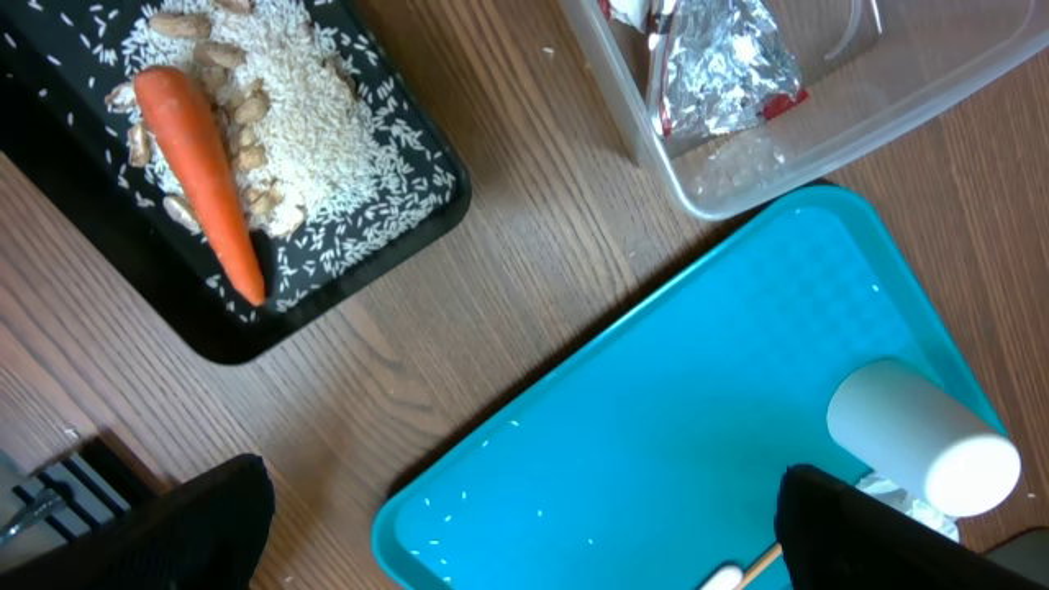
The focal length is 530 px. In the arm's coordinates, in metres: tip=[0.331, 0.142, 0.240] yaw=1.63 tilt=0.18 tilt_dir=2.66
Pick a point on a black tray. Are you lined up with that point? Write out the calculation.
Black tray: pixel (161, 259)
Where the gripper would land: (488, 230)
Offset right in the picture ≈ -0.192 m
Offset up in the picture ≈ -0.014 m
Picture right, in the arm's axes = (cos(yaw), sin(yaw)) = (cos(1.63), sin(1.63)) = (-0.059, 0.998)
Picture up, in the arm's axes = (-sin(yaw), cos(yaw)) = (-0.998, -0.059)
Move = offset right × picture right + offset up × picture up = -0.192 × (-0.059, 0.998) + (-0.014) × (-0.998, -0.059) = (0.025, -0.191) m
New position = tip + move = (0.331, 0.142) + (0.025, -0.191) = (0.356, -0.049) m
Length of the move = √(0.025² + (-0.191)²) = 0.193 m
Lined up (within 0.02 m)? 0.193 ≥ 0.02, so no
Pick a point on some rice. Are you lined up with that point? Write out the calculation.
Rice: pixel (330, 166)
Where the gripper would land: (488, 230)
Offset right in the picture ≈ -0.091 m
Offset up in the picture ≈ 0.039 m
Picture right, in the arm's axes = (cos(yaw), sin(yaw)) = (cos(1.63), sin(1.63)) = (-0.059, 0.998)
Picture up, in the arm's axes = (-sin(yaw), cos(yaw)) = (-0.998, -0.059)
Move = offset right × picture right + offset up × picture up = -0.091 × (-0.059, 0.998) + 0.039 × (-0.998, -0.059) = (-0.034, -0.093) m
New position = tip + move = (0.331, 0.142) + (-0.034, -0.093) = (0.297, 0.049) m
Length of the move = √((-0.034)² + (-0.093)²) = 0.099 m
Lined up (within 0.02 m)? 0.099 ≥ 0.02, so no
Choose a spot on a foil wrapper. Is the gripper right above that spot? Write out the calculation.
Foil wrapper: pixel (723, 71)
Where the gripper would land: (488, 230)
Offset right in the picture ≈ 0.126 m
Offset up in the picture ≈ 0.093 m
Picture right, in the arm's axes = (cos(yaw), sin(yaw)) = (cos(1.63), sin(1.63)) = (-0.059, 0.998)
Picture up, in the arm's axes = (-sin(yaw), cos(yaw)) = (-0.998, -0.059)
Move = offset right × picture right + offset up × picture up = 0.126 × (-0.059, 0.998) + 0.093 × (-0.998, -0.059) = (-0.100, 0.120) m
New position = tip + move = (0.331, 0.142) + (-0.100, 0.120) = (0.231, 0.262) m
Length of the move = √((-0.100)² + 0.120²) = 0.156 m
Lined up (within 0.02 m)? 0.156 ≥ 0.02, so no
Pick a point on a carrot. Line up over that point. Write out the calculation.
Carrot: pixel (176, 112)
Where the gripper would land: (488, 230)
Offset right in the picture ≈ -0.154 m
Offset up in the picture ≈ 0.068 m
Picture right, in the arm's axes = (cos(yaw), sin(yaw)) = (cos(1.63), sin(1.63)) = (-0.059, 0.998)
Picture up, in the arm's axes = (-sin(yaw), cos(yaw)) = (-0.998, -0.059)
Move = offset right × picture right + offset up × picture up = -0.154 × (-0.059, 0.998) + 0.068 × (-0.998, -0.059) = (-0.059, -0.158) m
New position = tip + move = (0.331, 0.142) + (-0.059, -0.158) = (0.272, -0.016) m
Length of the move = √((-0.059)² + (-0.158)²) = 0.169 m
Lined up before moving (within 0.02 m)? 0.169 ≥ 0.02, so no
